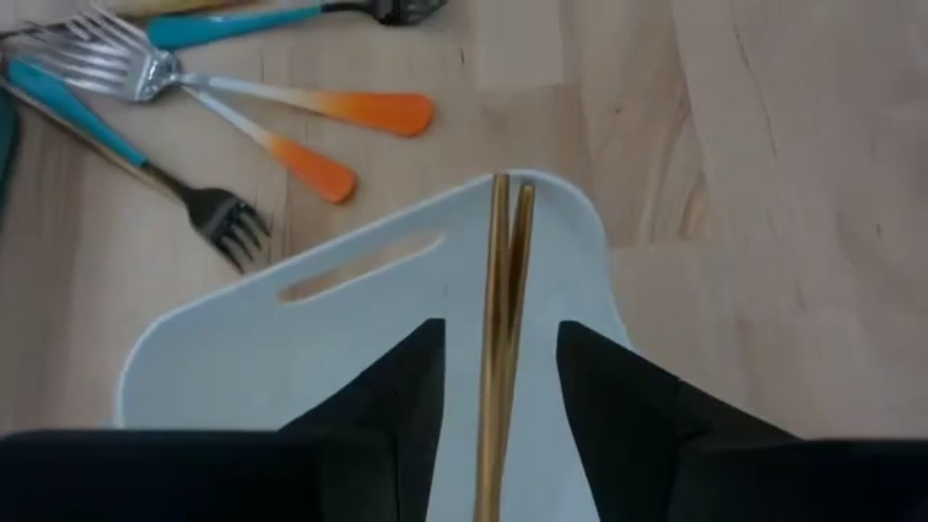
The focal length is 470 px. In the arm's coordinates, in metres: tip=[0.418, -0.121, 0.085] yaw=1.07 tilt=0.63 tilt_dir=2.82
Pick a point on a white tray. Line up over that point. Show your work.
White tray: pixel (290, 348)
Going straight down, the gripper lands at: (514, 355)
Offset right in the picture ≈ -0.101 m
Offset up in the picture ≈ 0.009 m
Picture right, in the arm's axes = (cos(yaw), sin(yaw)) = (cos(1.07), sin(1.07)) = (0.480, 0.877)
Picture up, in the arm's axes = (-sin(yaw), cos(yaw)) = (-0.877, 0.480)
Move = offset right × picture right + offset up × picture up = -0.101 × (0.480, 0.877) + 0.009 × (-0.877, 0.480) = (-0.056, -0.084) m
Target = tip + move = (0.418, -0.121) + (-0.056, -0.084) = (0.362, -0.205) m
Distance to move = √((-0.056)² + (-0.084)²) = 0.101 m
Already lined up (within 0.02 m)? 0.101 ≥ 0.02, so no
